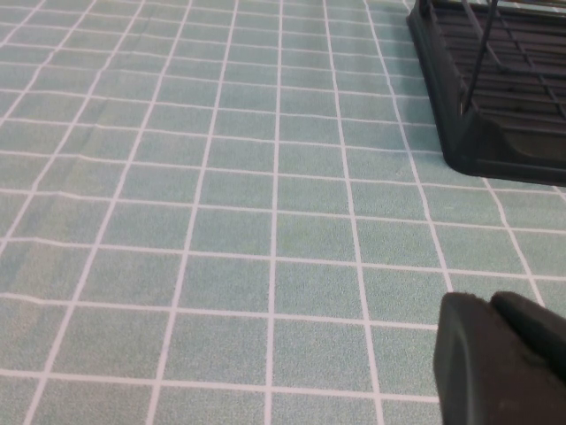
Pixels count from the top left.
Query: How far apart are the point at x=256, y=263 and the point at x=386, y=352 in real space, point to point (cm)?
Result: 9.8 cm
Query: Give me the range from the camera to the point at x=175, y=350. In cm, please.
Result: 29.2 cm
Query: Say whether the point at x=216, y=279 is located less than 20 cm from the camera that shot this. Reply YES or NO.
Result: NO
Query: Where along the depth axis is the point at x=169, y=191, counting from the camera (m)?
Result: 0.396 m
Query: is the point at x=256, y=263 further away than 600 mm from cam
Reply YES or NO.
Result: NO
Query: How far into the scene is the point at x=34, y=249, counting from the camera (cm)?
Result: 34.6 cm
